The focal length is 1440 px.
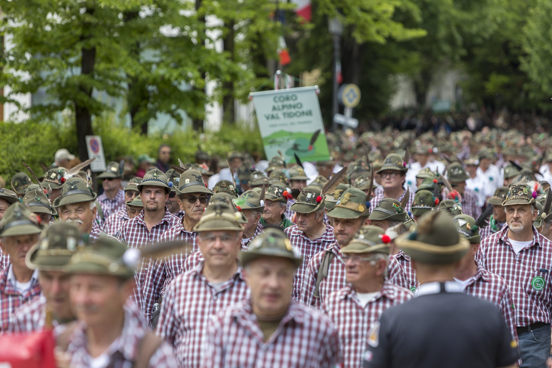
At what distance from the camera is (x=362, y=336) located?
10055mm

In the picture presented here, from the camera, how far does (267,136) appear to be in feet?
94.2

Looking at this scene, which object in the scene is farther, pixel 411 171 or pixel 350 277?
pixel 411 171

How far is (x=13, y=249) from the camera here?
1067cm

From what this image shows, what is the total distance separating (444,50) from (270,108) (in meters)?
45.6

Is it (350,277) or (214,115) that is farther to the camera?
(214,115)

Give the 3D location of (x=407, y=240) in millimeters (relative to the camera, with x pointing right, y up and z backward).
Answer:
(821, -354, -8937)

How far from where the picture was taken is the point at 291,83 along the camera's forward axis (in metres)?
34.9

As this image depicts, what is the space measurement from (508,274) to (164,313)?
17.5ft

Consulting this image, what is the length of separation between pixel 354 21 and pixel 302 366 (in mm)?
45535

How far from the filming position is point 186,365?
10.2 metres

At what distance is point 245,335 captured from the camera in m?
8.67

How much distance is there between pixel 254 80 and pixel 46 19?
691 inches

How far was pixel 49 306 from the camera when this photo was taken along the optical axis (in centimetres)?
877

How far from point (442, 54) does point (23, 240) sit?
68.5 meters

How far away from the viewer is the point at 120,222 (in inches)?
727

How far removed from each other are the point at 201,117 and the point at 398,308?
25573 millimetres

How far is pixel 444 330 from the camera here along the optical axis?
8141 millimetres

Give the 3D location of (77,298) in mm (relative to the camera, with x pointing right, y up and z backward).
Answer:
(-1041, -599, -7527)

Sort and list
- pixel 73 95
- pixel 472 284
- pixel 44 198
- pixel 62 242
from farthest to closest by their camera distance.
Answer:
pixel 73 95
pixel 44 198
pixel 472 284
pixel 62 242

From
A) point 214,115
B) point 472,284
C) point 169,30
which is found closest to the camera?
point 472,284

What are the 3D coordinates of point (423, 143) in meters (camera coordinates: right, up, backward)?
(3.43, 0.93, -33.44)

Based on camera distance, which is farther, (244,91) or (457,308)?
(244,91)
